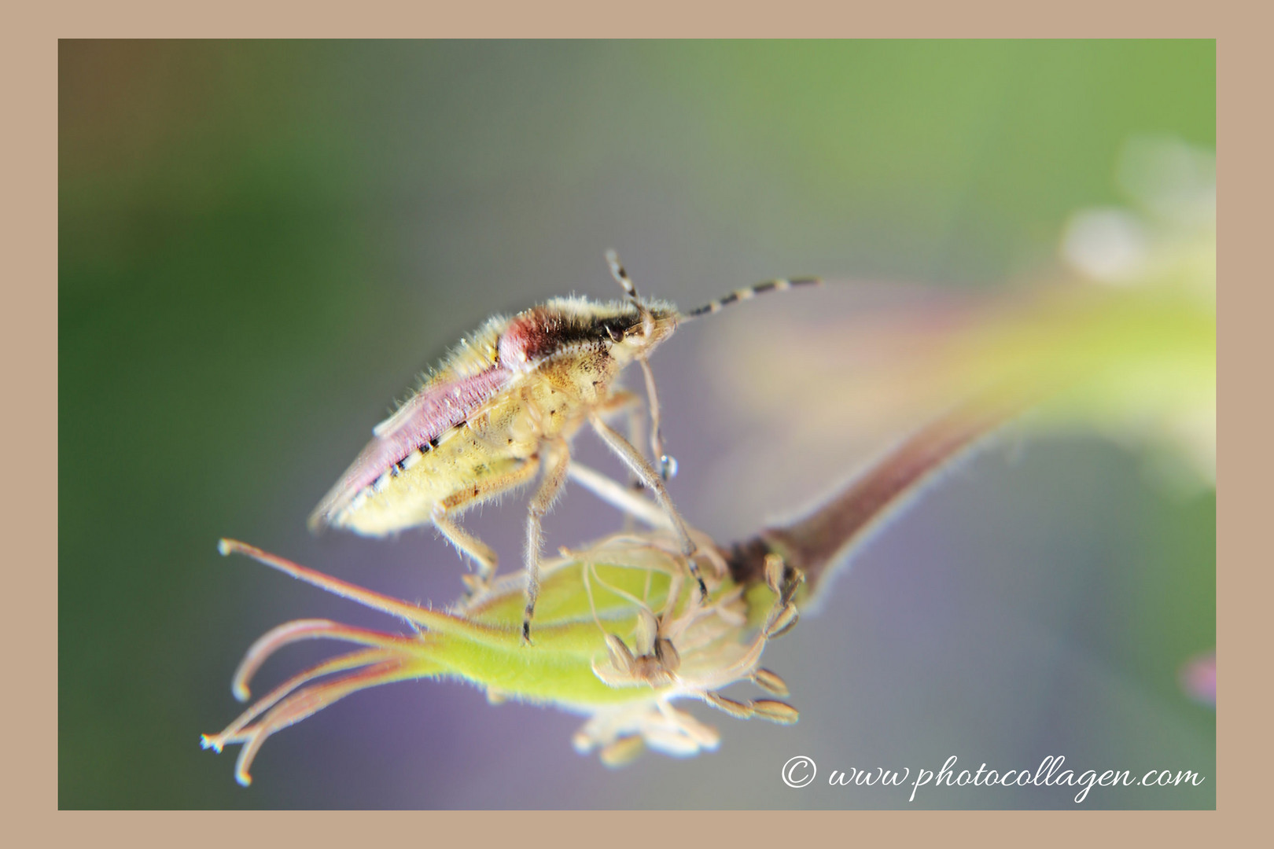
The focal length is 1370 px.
> Tell me if the yellow-green insect body at [513, 421] is nearer to the camera than 7 cm.
yep
> How far do you reckon the yellow-green insect body at [513, 421] is from the spot at [403, 663]? Use a full sentence.
The segment joining the yellow-green insect body at [513, 421] and the spot at [403, 663] has a length of 0.7 cm.
> How far is the spot at [403, 663] from where the picture was taken? Use a full sentence.
The camera is separated from the spot at [403, 663] by 3.3 cm.
